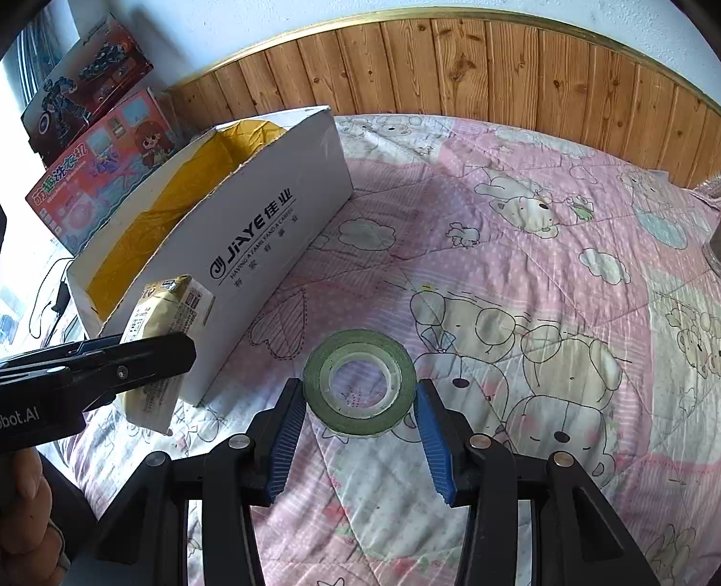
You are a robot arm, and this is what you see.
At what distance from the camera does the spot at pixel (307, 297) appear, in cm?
26.7 centimeters
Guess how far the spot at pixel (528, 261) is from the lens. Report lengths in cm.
24.2 centimeters
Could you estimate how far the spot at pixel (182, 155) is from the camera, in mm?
334 millimeters
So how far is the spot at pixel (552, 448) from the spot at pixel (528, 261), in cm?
16.8 centimeters
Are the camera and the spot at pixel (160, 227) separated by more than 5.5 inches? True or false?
true
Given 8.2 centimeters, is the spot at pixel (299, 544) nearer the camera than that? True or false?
false
